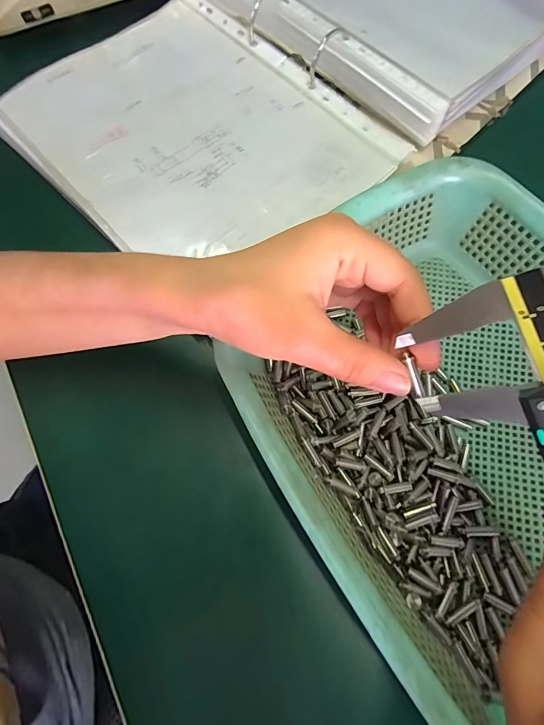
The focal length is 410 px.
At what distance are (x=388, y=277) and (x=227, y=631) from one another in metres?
0.23

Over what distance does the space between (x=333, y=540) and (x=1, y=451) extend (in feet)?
3.38

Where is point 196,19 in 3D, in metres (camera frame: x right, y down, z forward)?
(-0.076, -0.349, 0.374)

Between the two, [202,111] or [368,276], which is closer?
[368,276]

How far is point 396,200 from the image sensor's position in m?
0.25

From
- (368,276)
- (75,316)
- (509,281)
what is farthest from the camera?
(75,316)

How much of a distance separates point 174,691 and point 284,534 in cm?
9.9

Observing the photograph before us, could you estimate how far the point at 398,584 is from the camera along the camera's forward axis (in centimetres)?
25.2

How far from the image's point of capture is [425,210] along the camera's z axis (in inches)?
10.75

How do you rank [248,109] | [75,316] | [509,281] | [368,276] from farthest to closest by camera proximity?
[248,109] → [75,316] → [368,276] → [509,281]

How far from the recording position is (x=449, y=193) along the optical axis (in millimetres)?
260

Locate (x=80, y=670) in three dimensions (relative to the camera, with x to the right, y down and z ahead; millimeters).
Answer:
(-137, 217, 352)

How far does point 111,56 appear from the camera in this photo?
364mm

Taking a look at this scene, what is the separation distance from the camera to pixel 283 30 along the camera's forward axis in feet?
1.16

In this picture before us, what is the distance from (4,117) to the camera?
1.158ft

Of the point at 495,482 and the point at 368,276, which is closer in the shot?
the point at 368,276

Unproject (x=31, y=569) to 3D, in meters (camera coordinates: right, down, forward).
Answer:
(-0.198, 0.165, 0.393)

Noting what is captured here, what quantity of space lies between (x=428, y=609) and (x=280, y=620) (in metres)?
0.09

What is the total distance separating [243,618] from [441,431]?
6.64 inches

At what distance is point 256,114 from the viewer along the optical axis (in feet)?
1.15

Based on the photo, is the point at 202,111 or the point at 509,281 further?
the point at 202,111

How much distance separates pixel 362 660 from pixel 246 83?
451 mm

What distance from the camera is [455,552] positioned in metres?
0.26
